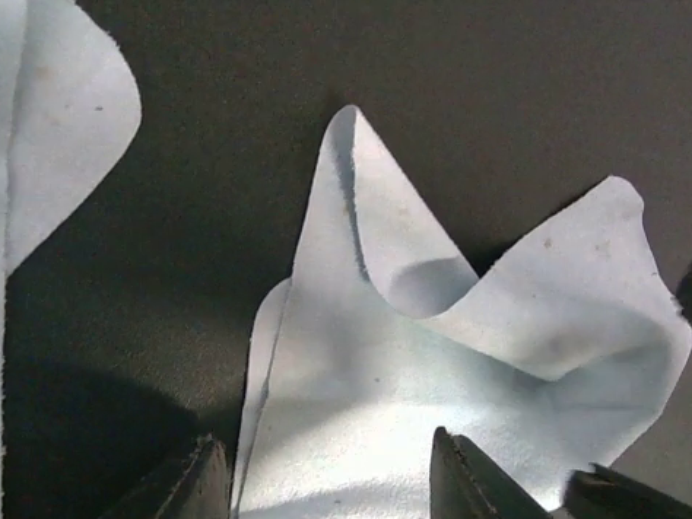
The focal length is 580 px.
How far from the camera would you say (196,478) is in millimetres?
76

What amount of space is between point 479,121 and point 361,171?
0.035 meters

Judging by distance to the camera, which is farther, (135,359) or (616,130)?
(616,130)

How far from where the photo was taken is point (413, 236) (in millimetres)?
108

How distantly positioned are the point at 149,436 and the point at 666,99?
15.3 centimetres

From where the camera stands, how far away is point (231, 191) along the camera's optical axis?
0.094 metres

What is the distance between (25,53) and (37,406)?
0.162 ft

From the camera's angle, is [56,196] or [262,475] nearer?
[56,196]

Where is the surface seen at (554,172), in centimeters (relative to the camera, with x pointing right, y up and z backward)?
(4.8, 2.0, -13.6)

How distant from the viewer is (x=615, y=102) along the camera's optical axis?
0.145 metres

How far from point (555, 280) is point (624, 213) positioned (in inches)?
1.44

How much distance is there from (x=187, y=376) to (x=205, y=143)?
0.038m

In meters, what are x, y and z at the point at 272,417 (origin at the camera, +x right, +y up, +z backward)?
(-0.013, -0.028, -0.102)

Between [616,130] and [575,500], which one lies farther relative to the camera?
[616,130]

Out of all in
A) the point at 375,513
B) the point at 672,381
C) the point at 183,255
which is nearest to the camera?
the point at 183,255

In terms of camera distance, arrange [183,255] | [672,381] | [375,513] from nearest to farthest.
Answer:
1. [183,255]
2. [375,513]
3. [672,381]

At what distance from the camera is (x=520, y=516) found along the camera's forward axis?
6.5cm

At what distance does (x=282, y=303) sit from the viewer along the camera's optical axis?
3.97 inches

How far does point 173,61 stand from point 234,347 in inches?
1.84

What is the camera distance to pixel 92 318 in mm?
84

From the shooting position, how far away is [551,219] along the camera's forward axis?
0.444 ft

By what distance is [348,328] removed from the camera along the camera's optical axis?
0.352 ft

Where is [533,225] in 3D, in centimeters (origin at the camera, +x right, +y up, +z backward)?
(4.3, 0.8, -13.3)
